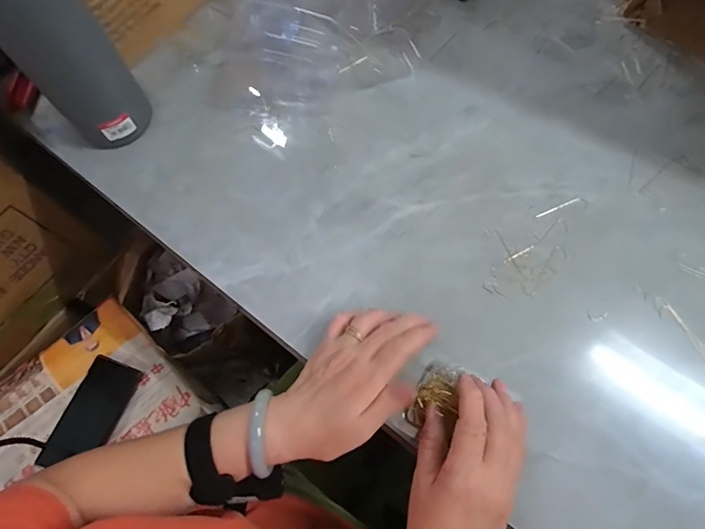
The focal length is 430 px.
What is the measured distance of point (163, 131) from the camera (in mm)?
502

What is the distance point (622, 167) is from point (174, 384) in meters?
0.659

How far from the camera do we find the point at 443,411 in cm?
33.6

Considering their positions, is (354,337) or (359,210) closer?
(354,337)

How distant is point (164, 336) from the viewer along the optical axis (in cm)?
74.5

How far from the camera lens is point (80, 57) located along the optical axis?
1.358 ft

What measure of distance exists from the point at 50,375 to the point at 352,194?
0.566m

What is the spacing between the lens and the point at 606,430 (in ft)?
1.219

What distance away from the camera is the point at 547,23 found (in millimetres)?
546

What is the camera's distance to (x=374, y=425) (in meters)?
0.335

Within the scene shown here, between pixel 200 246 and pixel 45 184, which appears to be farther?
pixel 45 184

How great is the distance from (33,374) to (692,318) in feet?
2.817

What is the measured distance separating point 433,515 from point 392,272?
0.692ft

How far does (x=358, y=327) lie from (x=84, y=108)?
0.372m

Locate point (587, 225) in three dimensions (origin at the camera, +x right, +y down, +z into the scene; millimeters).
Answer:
(239, -39, 438)

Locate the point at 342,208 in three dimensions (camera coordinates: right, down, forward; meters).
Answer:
(-0.011, -0.059, 0.454)

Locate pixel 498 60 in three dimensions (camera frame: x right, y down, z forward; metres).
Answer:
(0.180, -0.250, 0.528)

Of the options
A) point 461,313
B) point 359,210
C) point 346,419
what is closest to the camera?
point 346,419

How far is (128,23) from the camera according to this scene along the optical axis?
50.5cm

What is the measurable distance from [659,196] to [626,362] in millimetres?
186

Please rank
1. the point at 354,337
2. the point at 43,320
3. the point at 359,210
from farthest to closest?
1. the point at 43,320
2. the point at 359,210
3. the point at 354,337

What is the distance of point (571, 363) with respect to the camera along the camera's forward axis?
0.390 m

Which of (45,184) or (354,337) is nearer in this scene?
(354,337)
